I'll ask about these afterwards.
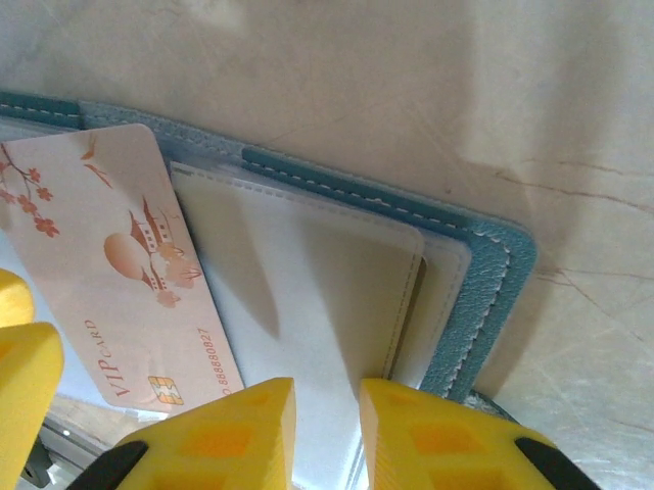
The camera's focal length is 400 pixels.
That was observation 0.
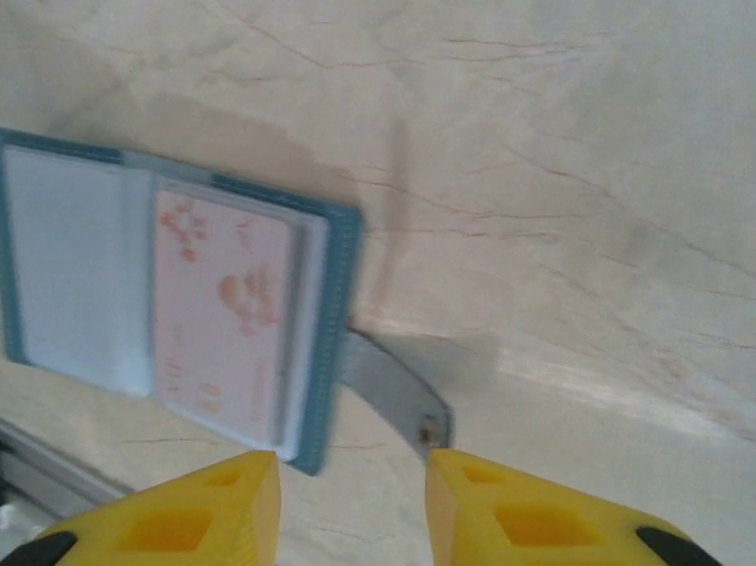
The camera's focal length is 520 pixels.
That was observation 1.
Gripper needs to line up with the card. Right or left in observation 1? left
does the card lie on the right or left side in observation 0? left
